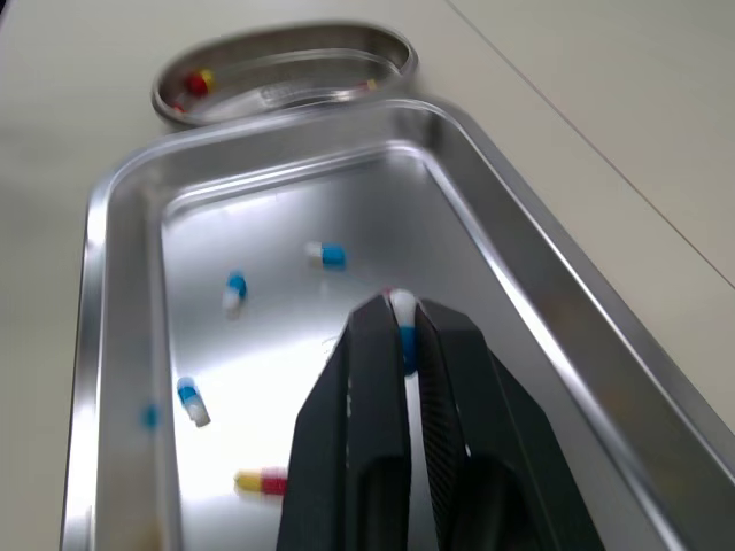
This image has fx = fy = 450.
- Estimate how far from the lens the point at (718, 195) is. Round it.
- Approx. 25 centimeters
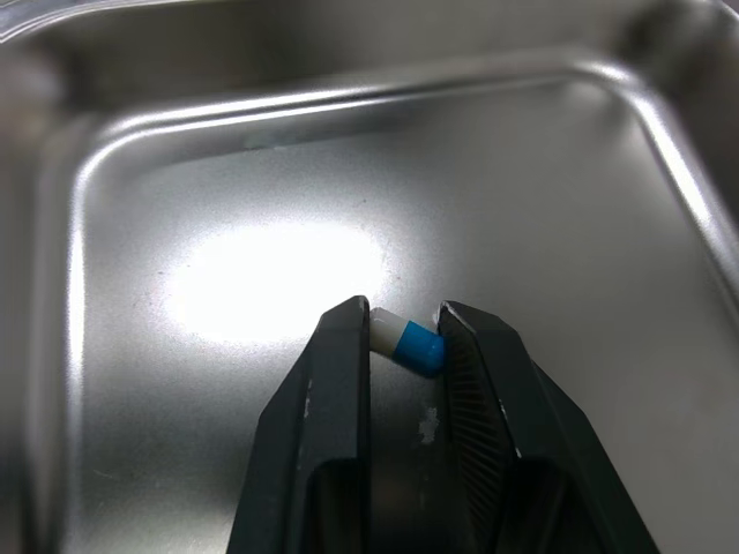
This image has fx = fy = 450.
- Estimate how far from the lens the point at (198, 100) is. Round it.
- Approx. 12 centimeters
